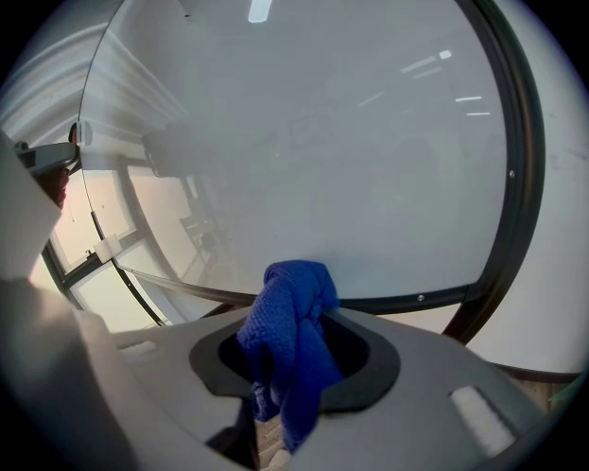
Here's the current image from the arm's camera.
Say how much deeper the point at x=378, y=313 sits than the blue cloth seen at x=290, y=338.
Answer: About 35mm.
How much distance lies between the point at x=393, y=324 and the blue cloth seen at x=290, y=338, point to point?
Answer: About 59mm.
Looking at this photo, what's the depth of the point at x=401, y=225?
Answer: About 75mm.
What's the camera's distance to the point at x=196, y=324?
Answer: About 62mm.
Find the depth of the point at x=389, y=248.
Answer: About 83mm.
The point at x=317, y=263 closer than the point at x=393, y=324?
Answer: No.
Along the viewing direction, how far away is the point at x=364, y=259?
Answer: About 91mm.
